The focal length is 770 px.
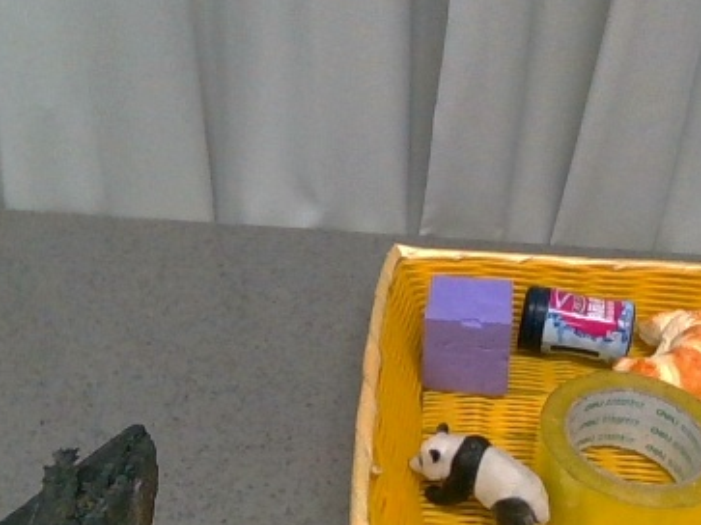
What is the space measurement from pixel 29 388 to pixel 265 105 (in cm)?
32.1

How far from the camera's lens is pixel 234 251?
711mm

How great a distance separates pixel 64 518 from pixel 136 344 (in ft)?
1.722

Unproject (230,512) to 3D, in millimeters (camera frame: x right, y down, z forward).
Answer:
(-69, 145, 442)

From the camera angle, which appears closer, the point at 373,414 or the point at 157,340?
the point at 373,414

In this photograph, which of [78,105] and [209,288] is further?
[78,105]

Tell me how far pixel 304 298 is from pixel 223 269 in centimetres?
8.6

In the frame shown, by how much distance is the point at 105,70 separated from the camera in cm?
68.9

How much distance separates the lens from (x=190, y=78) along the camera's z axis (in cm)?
68.6

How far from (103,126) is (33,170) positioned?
9.0 centimetres

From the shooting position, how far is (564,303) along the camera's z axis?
21.63 inches

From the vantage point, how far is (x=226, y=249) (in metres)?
0.711

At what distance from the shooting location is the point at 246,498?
1.484 feet

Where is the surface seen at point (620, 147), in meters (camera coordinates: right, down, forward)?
(0.239, -0.101, 0.673)

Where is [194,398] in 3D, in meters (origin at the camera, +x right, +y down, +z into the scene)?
(-0.107, 0.094, 0.532)

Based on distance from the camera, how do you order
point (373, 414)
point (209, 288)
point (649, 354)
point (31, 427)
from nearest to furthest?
1. point (373, 414)
2. point (31, 427)
3. point (649, 354)
4. point (209, 288)

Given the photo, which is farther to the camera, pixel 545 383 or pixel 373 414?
pixel 545 383

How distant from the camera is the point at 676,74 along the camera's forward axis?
638 millimetres

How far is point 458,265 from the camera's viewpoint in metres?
0.590

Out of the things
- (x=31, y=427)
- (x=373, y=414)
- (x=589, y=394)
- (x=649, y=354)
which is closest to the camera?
(x=373, y=414)

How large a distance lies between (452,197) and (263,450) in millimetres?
325

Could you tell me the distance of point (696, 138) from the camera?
0.680 metres

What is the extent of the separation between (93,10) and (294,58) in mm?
168
